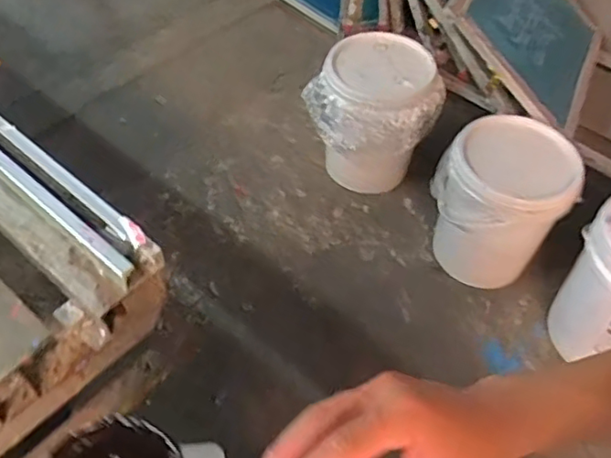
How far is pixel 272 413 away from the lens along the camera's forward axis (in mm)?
1471

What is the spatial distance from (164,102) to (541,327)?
137.7cm

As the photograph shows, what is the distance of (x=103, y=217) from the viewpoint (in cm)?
64.3

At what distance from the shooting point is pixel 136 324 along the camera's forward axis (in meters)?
0.65

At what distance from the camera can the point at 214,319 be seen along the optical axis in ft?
5.28

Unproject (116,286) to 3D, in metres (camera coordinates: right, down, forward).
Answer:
(-0.193, 0.058, 0.610)

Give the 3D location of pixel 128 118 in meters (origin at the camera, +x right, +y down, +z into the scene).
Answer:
(-0.569, -0.354, 1.922)

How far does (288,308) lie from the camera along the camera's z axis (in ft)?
5.40

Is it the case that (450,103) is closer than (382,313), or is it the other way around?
(382,313)

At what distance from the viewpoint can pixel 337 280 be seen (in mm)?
1698

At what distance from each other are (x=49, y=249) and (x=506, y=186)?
1.10 metres

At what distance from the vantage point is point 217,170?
6.238 ft

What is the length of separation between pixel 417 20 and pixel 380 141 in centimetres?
35.5

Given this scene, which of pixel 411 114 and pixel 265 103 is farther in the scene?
pixel 265 103

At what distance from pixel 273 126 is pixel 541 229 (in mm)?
992

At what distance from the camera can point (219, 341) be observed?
153.5 cm

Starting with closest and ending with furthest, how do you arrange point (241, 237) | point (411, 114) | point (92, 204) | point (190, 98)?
point (92, 204) → point (411, 114) → point (241, 237) → point (190, 98)

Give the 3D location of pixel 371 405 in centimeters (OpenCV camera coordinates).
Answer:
(3.7, 9.7, 33.1)

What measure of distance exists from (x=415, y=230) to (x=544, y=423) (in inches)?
56.77

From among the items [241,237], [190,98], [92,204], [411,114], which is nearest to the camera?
[92,204]

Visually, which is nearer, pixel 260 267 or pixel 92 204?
pixel 92 204

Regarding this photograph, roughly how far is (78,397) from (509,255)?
118.6 centimetres

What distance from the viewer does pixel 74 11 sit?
219.3 cm
